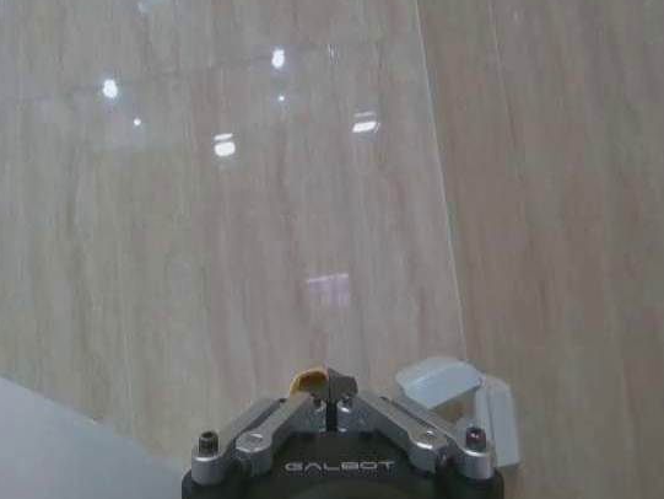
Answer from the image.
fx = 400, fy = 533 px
camera depth of point [71, 257]: 71 cm
point [584, 1] distance to camera: 43 cm
point [238, 280] depth value: 71 cm
distant one of point [598, 85], point [250, 192]: point [250, 192]
